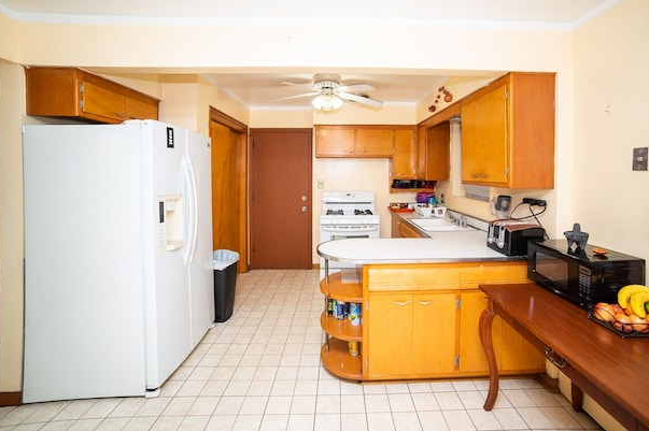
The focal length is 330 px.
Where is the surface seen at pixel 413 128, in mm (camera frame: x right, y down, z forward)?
(1190, -1165, 4462)

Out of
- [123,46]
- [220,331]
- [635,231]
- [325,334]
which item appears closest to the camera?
[635,231]

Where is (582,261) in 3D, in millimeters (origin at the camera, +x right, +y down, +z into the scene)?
(1222, 218, 1599)

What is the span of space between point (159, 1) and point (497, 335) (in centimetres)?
287

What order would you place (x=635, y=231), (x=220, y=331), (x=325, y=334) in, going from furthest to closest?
(x=220, y=331)
(x=325, y=334)
(x=635, y=231)

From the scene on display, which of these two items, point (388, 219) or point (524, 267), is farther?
point (388, 219)

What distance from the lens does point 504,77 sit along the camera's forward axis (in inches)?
85.9

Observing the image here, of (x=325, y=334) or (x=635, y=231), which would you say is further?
(x=325, y=334)

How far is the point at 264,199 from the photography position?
4960 millimetres

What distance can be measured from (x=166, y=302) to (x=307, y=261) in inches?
116

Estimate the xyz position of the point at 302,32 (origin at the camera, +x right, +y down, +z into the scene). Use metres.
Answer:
(-0.14, -1.14, 2.08)

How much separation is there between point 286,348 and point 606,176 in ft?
7.96

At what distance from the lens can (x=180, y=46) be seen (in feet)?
6.78

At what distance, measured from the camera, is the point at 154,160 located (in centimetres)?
201

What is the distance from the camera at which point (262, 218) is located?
16.3ft

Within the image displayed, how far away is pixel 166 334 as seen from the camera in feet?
7.14

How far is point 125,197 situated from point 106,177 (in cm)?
16

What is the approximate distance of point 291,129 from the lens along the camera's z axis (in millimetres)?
4844

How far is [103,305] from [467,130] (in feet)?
9.42

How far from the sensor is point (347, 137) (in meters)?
4.46

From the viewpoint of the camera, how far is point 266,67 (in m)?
2.12

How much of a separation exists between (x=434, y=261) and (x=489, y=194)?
145 centimetres

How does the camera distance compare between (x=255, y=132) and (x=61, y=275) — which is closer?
(x=61, y=275)
